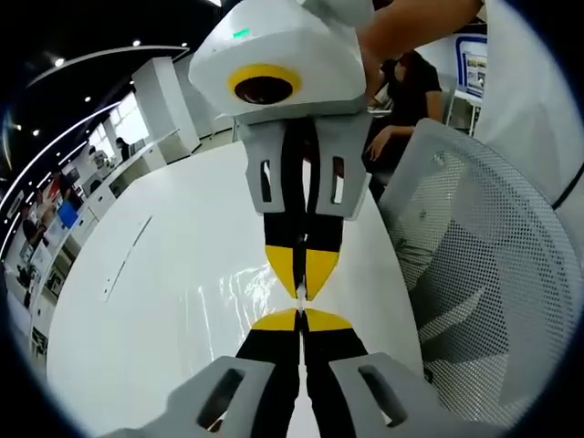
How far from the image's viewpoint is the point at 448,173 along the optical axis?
185mm

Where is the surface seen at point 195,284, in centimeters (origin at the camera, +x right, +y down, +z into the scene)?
(-15.8, 10.1, 26.0)

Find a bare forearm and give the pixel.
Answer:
(411, 26)

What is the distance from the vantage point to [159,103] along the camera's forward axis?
9.287ft

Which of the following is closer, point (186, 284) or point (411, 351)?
point (411, 351)

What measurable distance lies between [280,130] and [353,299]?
0.633ft

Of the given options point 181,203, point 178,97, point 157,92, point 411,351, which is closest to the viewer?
point 411,351

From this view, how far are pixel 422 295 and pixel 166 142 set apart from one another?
4429 mm

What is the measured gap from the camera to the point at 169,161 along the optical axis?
10.995 feet

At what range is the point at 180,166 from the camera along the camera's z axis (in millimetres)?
723

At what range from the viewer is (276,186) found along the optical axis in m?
0.121

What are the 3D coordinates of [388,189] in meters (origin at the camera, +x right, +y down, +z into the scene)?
(0.155, -0.052, 0.302)

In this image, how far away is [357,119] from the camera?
0.303 ft

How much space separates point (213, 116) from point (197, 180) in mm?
4521

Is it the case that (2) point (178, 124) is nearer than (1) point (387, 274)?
No

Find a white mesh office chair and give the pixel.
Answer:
[484, 265]

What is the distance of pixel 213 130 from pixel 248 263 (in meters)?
4.976

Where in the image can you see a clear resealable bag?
[224, 292]

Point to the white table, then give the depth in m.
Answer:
(137, 275), 0.292 m

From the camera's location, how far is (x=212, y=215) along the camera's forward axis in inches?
15.06

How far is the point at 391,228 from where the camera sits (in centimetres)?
29.2
